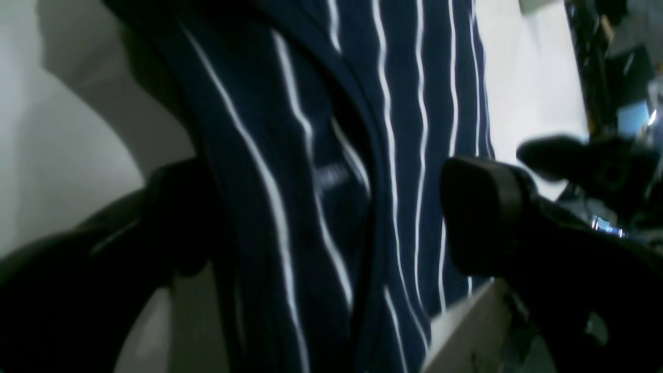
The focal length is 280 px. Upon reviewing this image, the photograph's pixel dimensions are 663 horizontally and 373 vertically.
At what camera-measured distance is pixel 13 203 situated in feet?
0.263

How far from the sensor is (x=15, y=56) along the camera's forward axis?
0.267 feet

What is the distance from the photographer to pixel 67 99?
89mm
